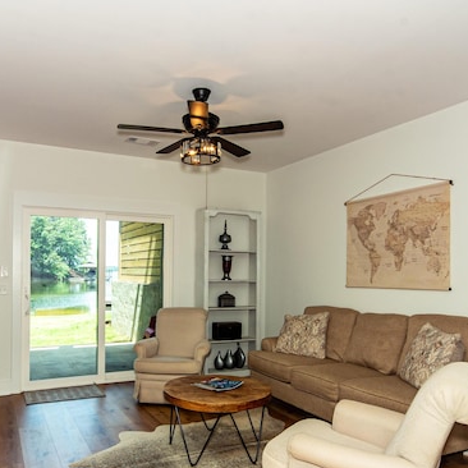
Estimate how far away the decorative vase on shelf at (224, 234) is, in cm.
598.2
